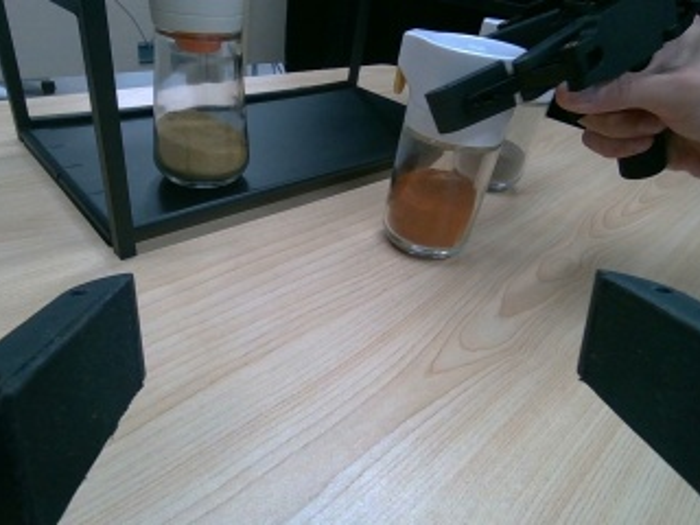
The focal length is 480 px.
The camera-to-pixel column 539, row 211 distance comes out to 0.41m.
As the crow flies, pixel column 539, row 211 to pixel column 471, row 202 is 0.15m.
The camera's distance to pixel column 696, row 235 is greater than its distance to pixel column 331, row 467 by 0.25m.
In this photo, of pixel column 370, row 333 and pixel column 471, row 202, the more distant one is pixel column 471, row 202.
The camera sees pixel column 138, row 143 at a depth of 0.38m.
